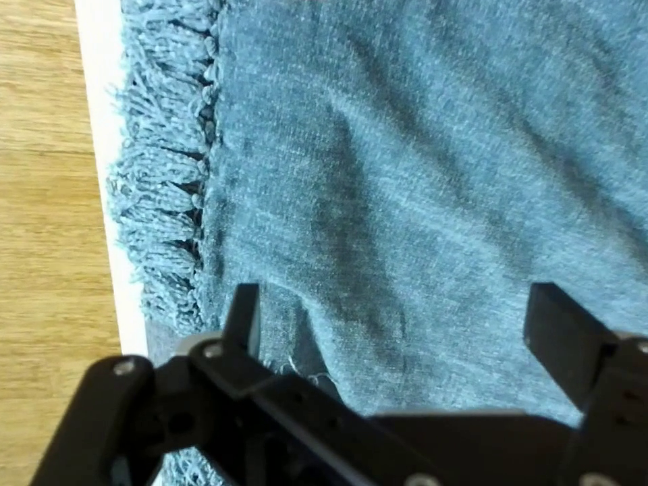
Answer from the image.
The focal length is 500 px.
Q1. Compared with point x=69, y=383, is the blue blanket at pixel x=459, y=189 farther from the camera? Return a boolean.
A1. False

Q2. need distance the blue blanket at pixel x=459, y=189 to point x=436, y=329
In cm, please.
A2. ~15.9 cm.

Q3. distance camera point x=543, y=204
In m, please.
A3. ~0.431 m.

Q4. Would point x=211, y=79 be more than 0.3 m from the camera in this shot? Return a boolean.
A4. True

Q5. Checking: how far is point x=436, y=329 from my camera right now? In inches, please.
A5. ~20.1 in.

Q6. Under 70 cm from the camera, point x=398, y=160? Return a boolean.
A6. True

